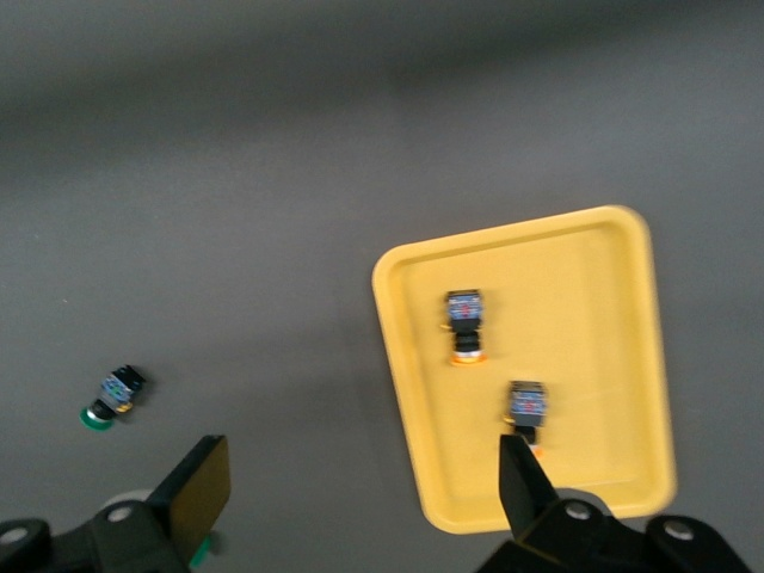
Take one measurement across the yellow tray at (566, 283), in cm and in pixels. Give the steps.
Physical size ≈ 27.0 cm
Opposite edges: (399, 403), (662, 353)
Size in the image = √((662 - 399)² + (403 - 353)²) = 268 px
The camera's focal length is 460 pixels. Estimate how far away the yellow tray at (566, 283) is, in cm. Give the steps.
Depth = focal length × physical size / size in the image = 460 × 27.0 / 268 = 46.3 cm
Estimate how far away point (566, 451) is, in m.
0.515
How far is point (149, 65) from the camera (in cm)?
48.9
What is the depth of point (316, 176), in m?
0.490
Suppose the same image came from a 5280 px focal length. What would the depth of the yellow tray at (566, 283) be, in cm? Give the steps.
Depth = focal length × physical size / size in the image = 5280 × 27.0 / 268 = 531.9 cm
